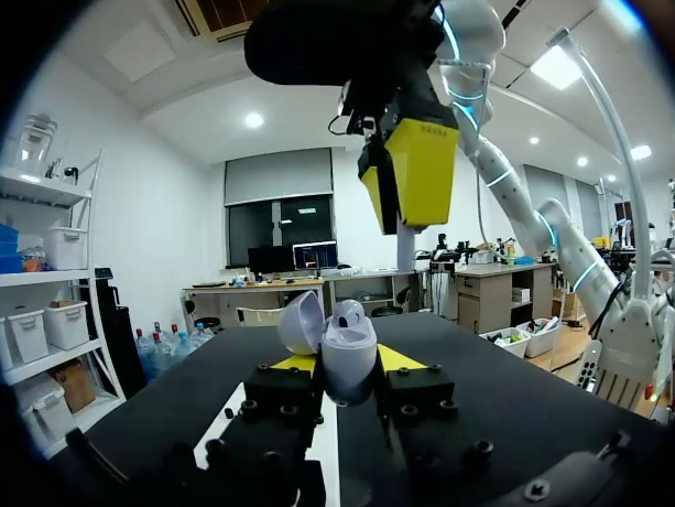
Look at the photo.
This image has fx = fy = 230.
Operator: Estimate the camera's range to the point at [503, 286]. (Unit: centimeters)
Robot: Around 151.2 cm.
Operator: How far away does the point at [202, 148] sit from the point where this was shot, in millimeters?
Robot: Around 2385 mm.
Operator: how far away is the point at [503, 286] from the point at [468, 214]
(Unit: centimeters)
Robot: Around 166.5 cm.
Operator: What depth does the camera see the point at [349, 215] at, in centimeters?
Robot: Around 300.7 cm.
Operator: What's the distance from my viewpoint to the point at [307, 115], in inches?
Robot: Around 84.2 in.
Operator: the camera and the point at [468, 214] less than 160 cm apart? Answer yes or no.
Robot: No.
